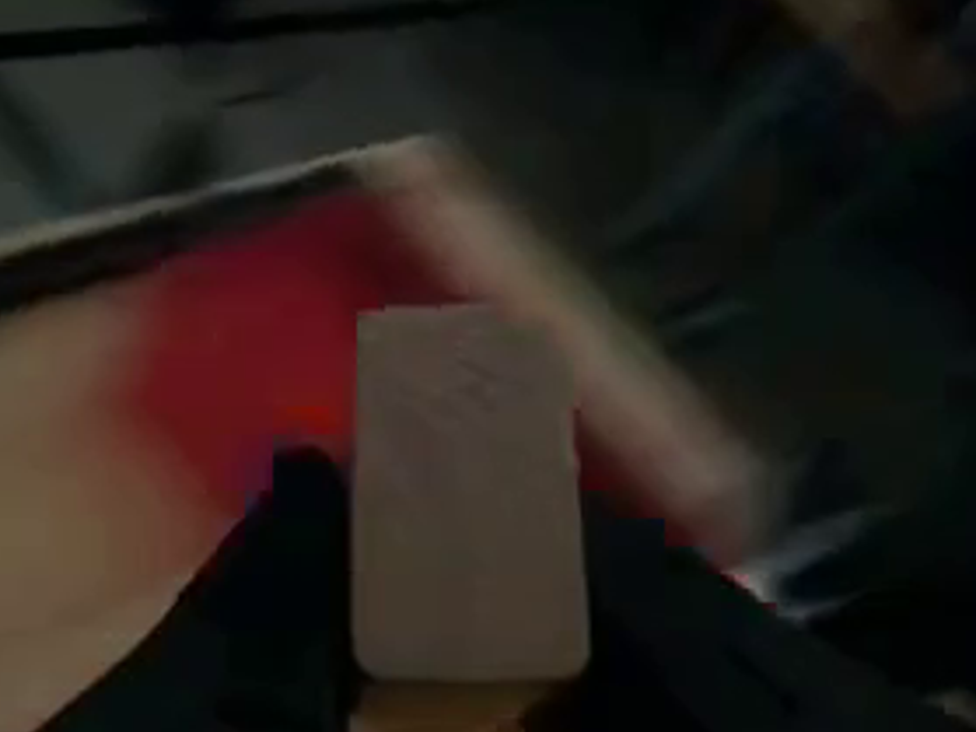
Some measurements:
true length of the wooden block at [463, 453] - 27 mm
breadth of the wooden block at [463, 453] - 15 mm
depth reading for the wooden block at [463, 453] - 80 mm
